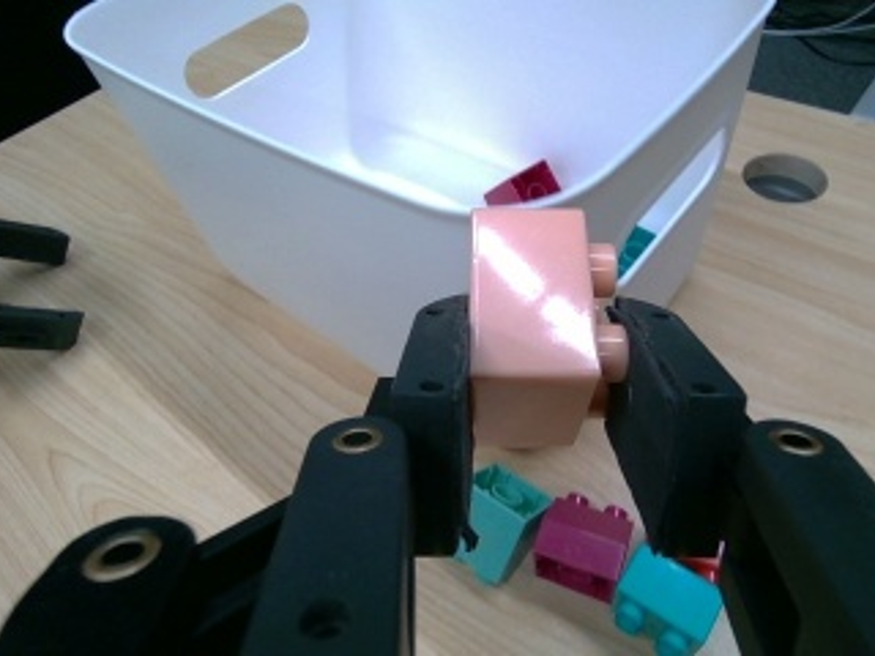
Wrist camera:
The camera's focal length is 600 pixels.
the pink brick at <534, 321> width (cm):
2.5
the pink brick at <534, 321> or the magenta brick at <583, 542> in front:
pink brick
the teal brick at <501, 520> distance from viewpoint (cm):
22.1
